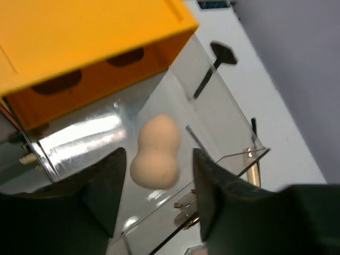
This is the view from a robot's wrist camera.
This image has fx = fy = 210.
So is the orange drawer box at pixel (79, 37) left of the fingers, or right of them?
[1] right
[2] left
2
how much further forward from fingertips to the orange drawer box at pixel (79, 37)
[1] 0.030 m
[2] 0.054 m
2
